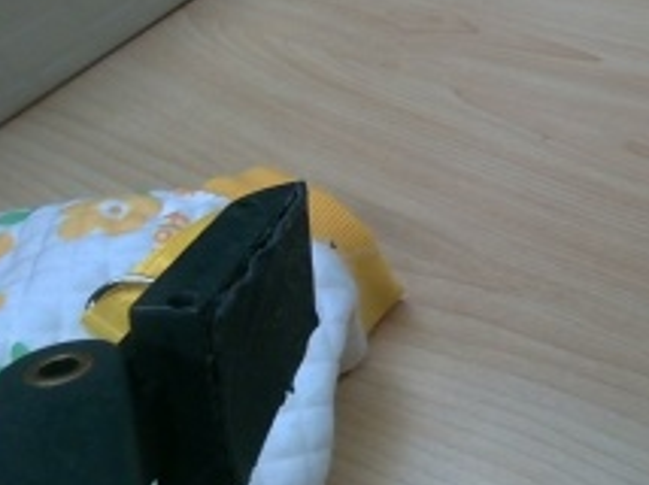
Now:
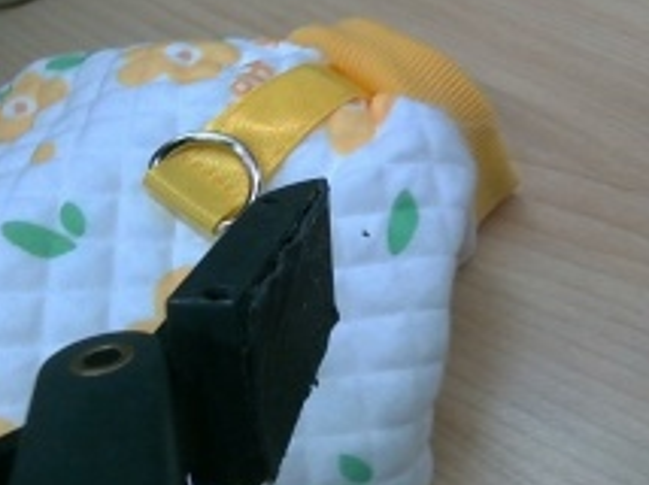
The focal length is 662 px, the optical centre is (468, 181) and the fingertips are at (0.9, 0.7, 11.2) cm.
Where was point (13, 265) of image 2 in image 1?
out of view
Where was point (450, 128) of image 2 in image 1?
[334, 258]
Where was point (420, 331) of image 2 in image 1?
[309, 425]
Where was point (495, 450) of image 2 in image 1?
out of view
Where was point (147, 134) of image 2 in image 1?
[84, 281]
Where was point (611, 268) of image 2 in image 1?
[481, 358]
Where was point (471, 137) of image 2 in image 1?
[354, 263]
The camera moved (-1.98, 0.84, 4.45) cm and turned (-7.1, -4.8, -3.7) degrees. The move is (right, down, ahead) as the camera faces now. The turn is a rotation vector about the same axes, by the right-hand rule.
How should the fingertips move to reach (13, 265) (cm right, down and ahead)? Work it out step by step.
Match in image 1: out of view, so can't triangulate
Depth ≈ 12.8 cm
Right of the camera = (x - centre x) * depth / focal length = (13 - 468) * 12.8 / 662 = -8.8 cm
Down from the camera = (y - centre y) * depth / focal length = (265 - 181) * 12.8 / 662 = 1.6 cm
From the fingertips = (right, down, depth) - fingertips = (-8.8, 1.6, 12.8) - (0.9, 0.7, 11.2) = (-9.7, 0.9, 1.6) cm
Between the fingers? no
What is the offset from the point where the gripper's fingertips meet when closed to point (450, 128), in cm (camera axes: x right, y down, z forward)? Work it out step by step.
Match in image 1: (334, 258)
Lens distortion: small
With the camera's turn undone = (334, 258) rotated by (7.1, 4.8, 3.7) degrees = (390, 168)
Shift in x = 390 - 450 = -60 px
Pixels from centre = 390 - 468 = -78 px
Depth = (focal length * move right - pixels from centre * move ahead) / shift = (662 * (-1.98) - (-78) * 4.45) / (-60) = (-1310.76 - (-347.1)) / (-60) = -963.66 / (-60) = 16.1 cm
Right of the camera = (x - centre x) * depth / focal length = (450 - 468) * 16.1 / 662 = -0.4 cm
Down from the camera = (y - centre y) * depth / focal length = (128 - 181) * 16.1 / 662 = -1.3 cm
From the fingertips = (right, down, depth) - fingertips = (-0.4, -1.3, 16.1) - (0.9, 0.7, 11.2) = (-1.3, -2.0, 4.9) cm
Between the fingers? no
